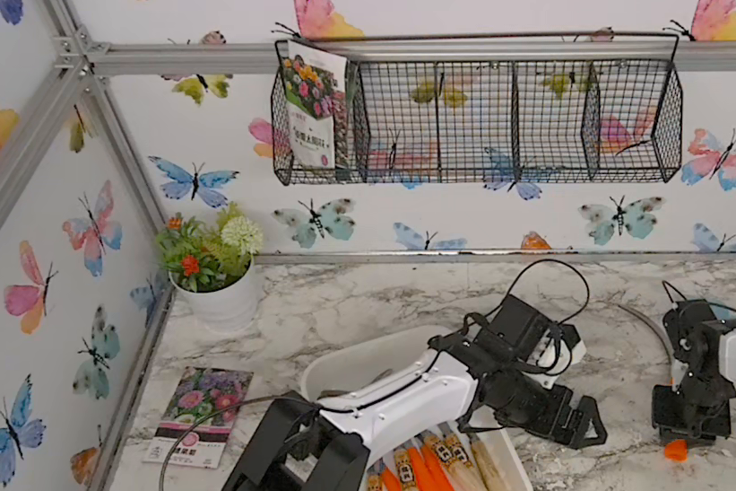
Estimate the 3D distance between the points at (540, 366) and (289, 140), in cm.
48.8
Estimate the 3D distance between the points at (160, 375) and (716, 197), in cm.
97.5
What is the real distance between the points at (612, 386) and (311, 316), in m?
0.515
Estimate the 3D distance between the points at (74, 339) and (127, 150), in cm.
30.5
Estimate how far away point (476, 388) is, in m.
0.686
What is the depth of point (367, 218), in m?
1.232
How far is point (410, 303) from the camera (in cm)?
117.1
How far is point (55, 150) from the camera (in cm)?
86.3
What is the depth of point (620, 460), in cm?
97.8
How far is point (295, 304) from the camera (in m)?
1.167
